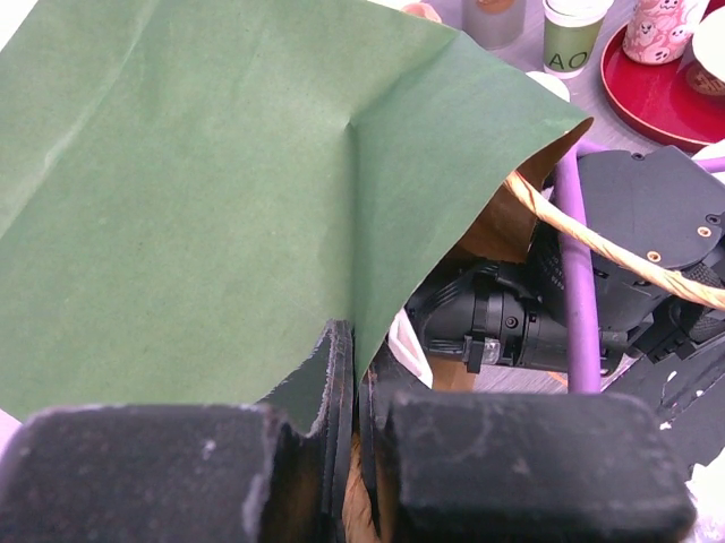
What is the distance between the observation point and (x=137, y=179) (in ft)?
0.65

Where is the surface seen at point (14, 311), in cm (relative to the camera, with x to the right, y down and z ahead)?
(-14.4, 1.6, 18.1)

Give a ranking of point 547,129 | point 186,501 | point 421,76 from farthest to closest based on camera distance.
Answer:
point 421,76
point 547,129
point 186,501

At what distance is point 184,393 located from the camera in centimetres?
16.8

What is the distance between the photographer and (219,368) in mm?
171

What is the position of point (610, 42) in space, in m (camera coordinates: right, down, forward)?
(0.373, -0.351, 0.665)

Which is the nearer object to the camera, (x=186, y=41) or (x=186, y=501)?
(x=186, y=501)

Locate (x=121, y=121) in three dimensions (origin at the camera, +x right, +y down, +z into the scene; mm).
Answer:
(-112, -71, 204)

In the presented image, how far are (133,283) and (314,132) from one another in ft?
0.33

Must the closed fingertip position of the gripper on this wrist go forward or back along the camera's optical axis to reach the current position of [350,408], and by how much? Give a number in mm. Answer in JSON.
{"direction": "back", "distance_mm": 67}

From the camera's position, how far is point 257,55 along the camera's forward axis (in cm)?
19.6

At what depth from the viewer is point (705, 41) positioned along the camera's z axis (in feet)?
1.98

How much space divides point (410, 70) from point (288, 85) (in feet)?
0.18

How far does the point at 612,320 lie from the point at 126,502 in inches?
7.43

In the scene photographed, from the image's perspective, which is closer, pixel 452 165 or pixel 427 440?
pixel 427 440

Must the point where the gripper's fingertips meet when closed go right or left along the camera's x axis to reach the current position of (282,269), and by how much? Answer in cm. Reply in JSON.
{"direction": "left", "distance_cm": 2.9}

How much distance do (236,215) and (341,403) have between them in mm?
129

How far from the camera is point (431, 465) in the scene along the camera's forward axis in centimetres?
3.1

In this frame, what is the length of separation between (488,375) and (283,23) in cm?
42.1

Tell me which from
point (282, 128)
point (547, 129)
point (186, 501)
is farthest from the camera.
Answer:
point (282, 128)

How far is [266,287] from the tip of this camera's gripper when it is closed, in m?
0.05

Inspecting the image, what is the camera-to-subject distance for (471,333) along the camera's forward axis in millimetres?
219

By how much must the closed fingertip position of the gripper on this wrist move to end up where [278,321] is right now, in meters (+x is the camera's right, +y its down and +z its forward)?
(-0.030, 0.000, 0.024)

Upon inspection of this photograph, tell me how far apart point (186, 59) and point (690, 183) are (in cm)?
21.5

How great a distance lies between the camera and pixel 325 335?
0.411ft

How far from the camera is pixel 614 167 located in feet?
0.55
